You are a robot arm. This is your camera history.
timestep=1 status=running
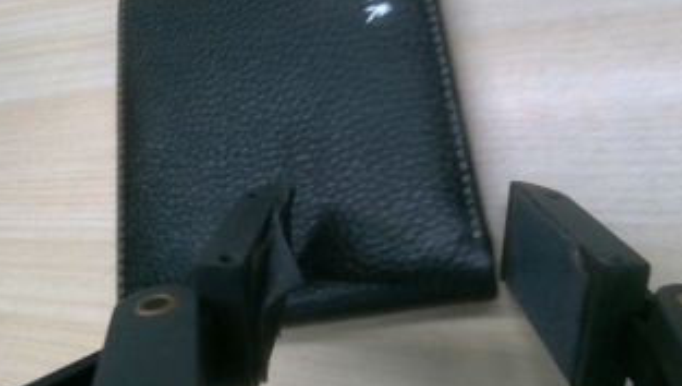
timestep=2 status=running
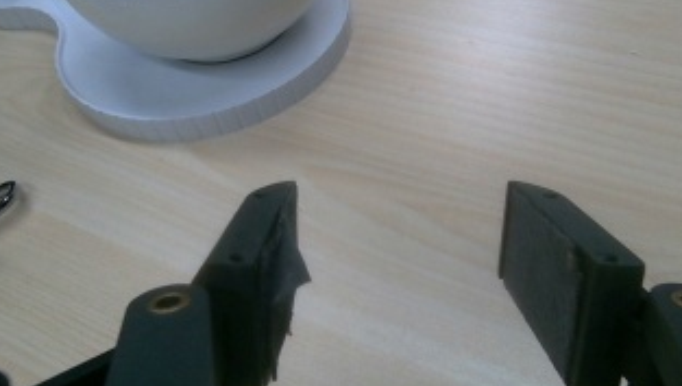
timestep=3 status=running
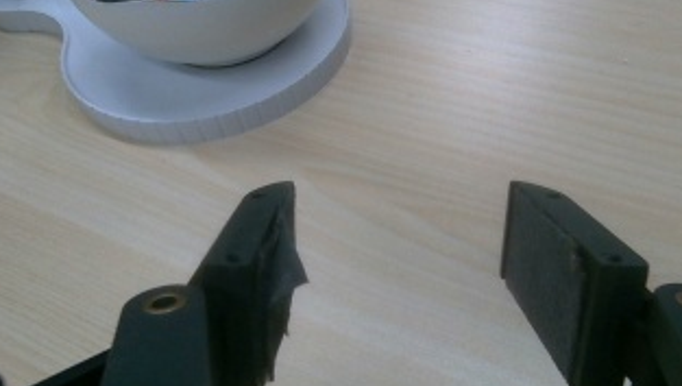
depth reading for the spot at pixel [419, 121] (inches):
8.9
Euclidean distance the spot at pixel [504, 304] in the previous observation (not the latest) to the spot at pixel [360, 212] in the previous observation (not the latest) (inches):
2.6
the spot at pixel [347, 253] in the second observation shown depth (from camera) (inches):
7.2
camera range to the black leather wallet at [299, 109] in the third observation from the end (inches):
5.7
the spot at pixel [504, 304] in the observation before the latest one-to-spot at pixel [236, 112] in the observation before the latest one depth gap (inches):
2.4
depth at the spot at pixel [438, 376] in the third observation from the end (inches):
4.9
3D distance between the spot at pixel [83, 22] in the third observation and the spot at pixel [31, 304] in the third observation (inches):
6.9
